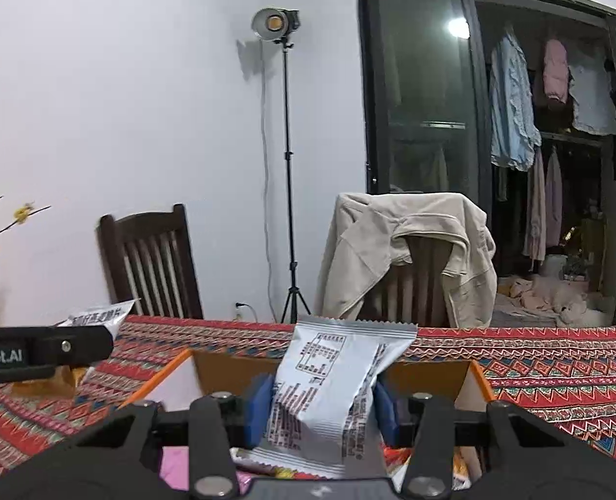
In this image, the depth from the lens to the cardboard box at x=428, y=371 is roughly thirty-four centimetres.
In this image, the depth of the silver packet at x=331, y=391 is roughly twelve centimetres.
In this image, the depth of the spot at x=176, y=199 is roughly one hundred eighteen centimetres.
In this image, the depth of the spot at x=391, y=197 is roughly one hundred thirteen centimetres.
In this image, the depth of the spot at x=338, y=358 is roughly fourteen centimetres.
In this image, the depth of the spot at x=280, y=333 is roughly sixty-one centimetres.
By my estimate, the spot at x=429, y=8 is one hundred sixty-eight centimetres from the camera.
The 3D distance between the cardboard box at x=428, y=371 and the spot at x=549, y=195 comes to three hundred centimetres.
